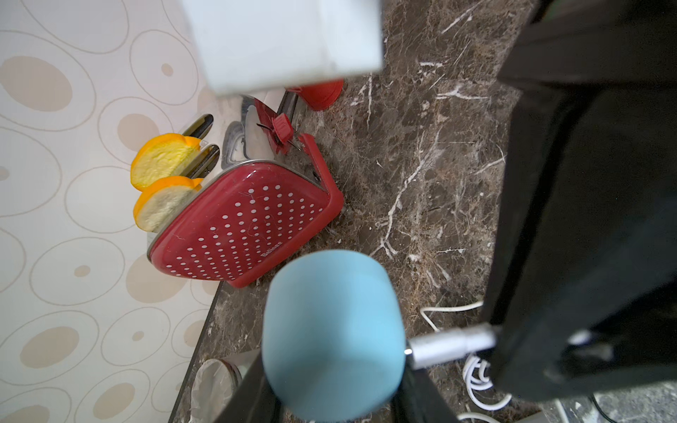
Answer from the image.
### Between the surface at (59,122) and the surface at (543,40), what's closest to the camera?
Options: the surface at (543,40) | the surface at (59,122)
the surface at (543,40)

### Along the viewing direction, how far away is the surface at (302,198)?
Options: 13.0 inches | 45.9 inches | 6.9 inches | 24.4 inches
13.0 inches

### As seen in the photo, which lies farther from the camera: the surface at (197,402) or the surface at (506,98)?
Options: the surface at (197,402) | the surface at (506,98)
the surface at (506,98)

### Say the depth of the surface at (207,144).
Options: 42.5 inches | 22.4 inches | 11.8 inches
11.8 inches

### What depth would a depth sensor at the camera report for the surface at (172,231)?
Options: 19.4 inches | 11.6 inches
11.6 inches

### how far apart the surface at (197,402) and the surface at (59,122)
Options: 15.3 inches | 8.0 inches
15.3 inches

